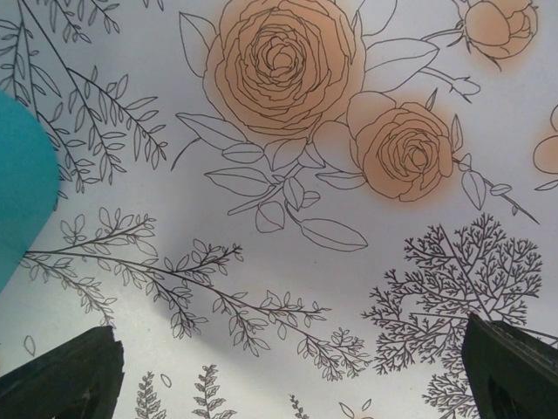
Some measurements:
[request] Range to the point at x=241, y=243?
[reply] 109 mm
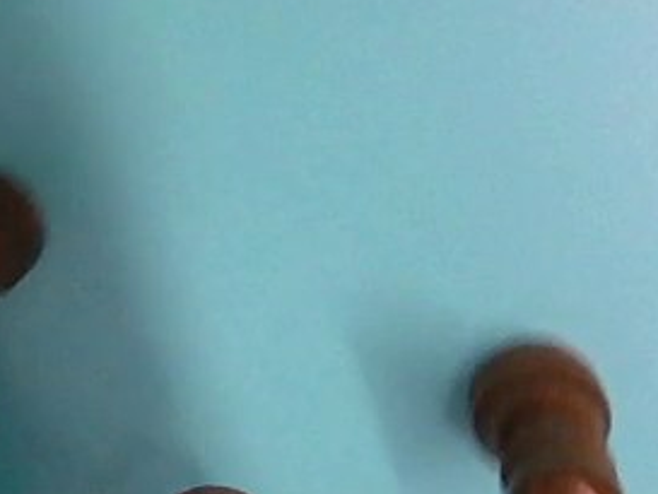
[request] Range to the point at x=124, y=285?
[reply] 126 mm
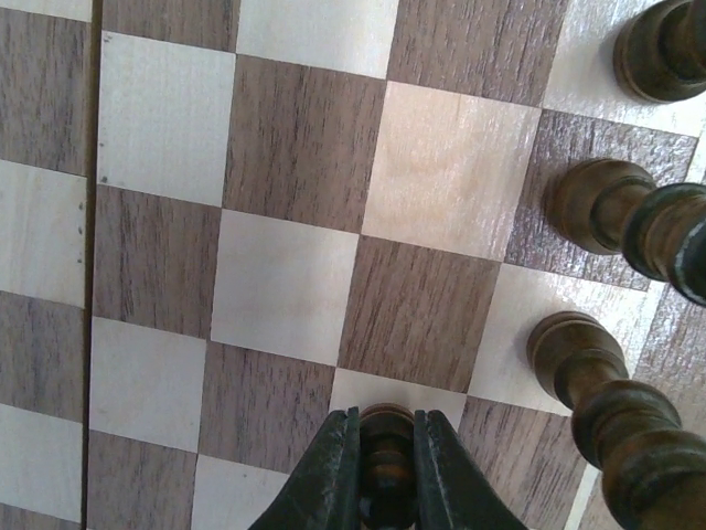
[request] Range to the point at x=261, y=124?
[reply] 97 mm
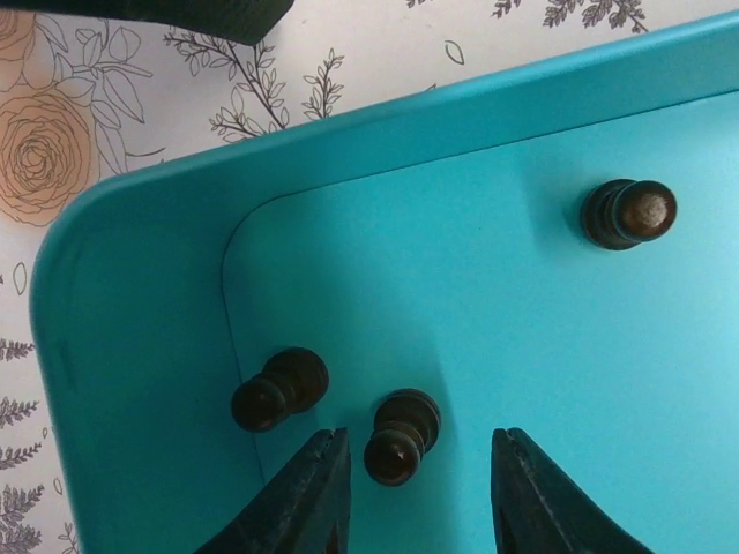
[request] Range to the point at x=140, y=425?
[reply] 96 mm
